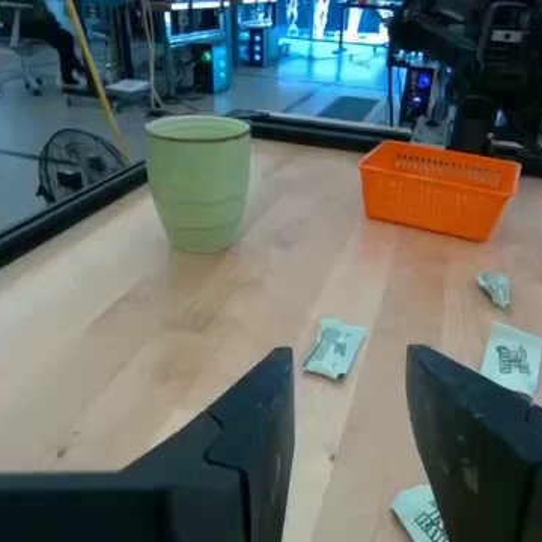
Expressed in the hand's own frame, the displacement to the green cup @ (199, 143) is nine centimetres to the left, two centimetres up and twenty-eight centimetres forward.
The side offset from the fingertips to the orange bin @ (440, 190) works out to twelve centimetres to the right.
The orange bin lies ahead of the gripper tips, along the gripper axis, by thirty-six centimetres.
